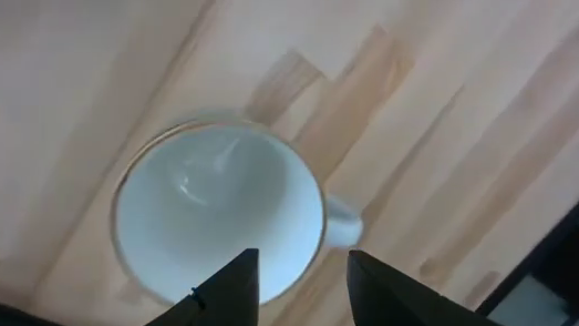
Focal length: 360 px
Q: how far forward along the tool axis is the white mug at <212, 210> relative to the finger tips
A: 12.1 centimetres
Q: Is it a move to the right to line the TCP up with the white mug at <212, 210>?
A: no
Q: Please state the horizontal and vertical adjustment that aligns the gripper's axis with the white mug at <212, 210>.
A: left: 5.0 centimetres; down: 2.9 centimetres
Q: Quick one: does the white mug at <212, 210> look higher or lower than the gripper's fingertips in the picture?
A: higher
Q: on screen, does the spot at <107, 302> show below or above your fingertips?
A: below
